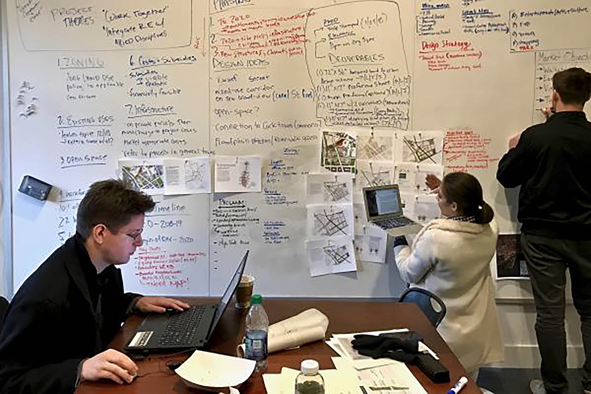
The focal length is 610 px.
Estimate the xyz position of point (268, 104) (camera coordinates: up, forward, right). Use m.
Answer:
(0.50, 3.29, -0.15)

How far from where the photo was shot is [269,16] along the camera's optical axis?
10.6 feet

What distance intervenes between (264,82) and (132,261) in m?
1.22

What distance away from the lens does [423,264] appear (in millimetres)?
2777

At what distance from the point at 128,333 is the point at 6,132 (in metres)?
1.85

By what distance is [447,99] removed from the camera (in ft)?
10.8

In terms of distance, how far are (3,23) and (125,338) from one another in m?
2.19

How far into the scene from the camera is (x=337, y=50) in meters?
3.25

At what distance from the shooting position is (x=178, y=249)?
338cm

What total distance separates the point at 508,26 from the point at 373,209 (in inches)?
47.3

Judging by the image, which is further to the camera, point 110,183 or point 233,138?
point 233,138

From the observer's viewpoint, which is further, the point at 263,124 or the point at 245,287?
the point at 263,124

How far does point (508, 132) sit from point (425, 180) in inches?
20.4

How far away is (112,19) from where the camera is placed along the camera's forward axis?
128 inches

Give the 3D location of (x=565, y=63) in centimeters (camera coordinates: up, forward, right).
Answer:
(71, 325, 143)

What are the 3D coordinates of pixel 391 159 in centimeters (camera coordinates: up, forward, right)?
(20, 332, 52)

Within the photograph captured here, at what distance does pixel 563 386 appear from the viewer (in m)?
3.17

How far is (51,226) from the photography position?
3393 millimetres

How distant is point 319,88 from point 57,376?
2.09m

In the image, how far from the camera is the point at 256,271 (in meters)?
3.39

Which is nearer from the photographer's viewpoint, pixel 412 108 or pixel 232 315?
pixel 232 315
